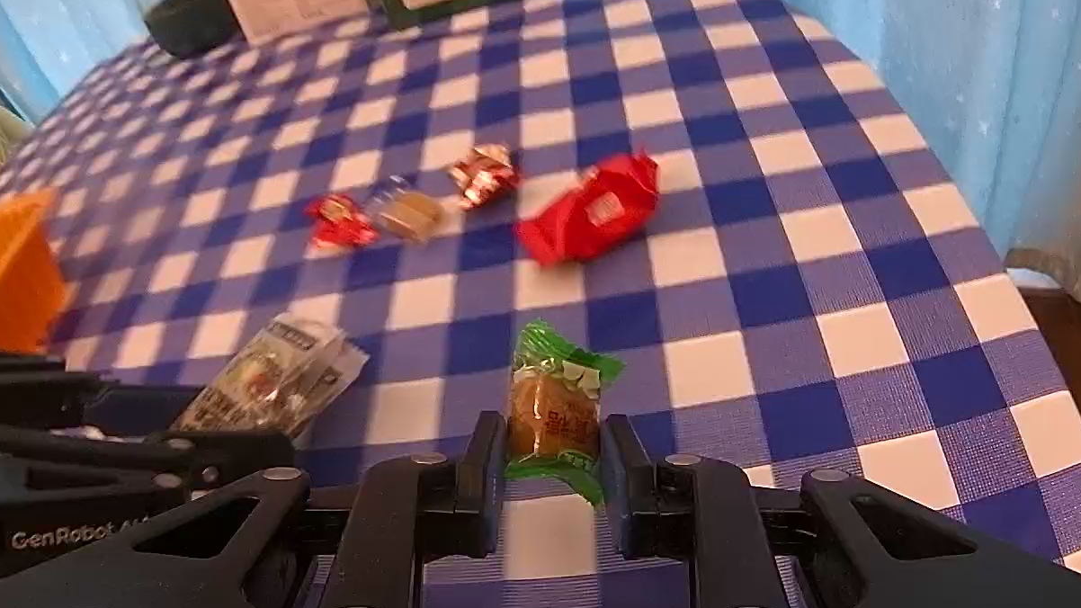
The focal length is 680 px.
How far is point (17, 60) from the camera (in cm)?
111.1
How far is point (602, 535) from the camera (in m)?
0.195
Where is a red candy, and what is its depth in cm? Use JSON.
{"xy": [616, 196], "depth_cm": 26.7}
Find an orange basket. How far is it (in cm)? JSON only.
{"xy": [6, 290], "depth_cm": 29.7}
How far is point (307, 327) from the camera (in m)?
0.236
